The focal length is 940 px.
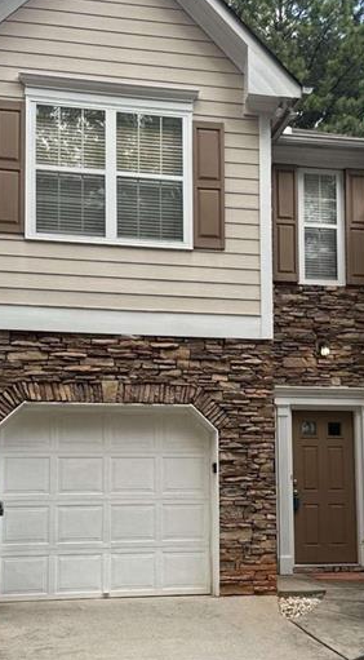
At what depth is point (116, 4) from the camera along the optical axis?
33.8 feet

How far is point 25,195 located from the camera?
9.73 m

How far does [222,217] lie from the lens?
10.2 metres

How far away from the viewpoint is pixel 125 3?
10336 millimetres

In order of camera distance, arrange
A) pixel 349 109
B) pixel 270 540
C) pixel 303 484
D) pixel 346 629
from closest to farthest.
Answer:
pixel 346 629 < pixel 270 540 < pixel 303 484 < pixel 349 109

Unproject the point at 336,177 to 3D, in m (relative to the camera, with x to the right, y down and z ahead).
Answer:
(2.03, -2.00, 12.37)

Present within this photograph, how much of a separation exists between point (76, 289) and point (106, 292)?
31 cm

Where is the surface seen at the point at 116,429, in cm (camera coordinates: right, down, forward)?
(-69, 105, 998)

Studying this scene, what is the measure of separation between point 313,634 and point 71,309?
13.0 ft

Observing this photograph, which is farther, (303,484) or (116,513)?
(303,484)

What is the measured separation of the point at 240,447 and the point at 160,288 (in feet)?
6.16

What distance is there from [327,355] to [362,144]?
275 centimetres

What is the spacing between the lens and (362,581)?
11084 mm

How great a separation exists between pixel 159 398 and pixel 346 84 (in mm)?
17092

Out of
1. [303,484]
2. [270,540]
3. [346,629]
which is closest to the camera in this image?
[346,629]

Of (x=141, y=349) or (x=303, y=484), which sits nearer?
(x=141, y=349)

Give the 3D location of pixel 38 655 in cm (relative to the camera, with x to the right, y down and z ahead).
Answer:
(-113, 256, 746)

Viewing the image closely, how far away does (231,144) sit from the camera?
409 inches

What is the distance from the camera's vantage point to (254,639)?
26.5 ft

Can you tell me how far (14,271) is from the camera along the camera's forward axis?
31.6 ft

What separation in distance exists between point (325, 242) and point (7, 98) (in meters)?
4.59

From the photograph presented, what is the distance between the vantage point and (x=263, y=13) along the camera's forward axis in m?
25.1

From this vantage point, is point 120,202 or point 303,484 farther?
point 303,484
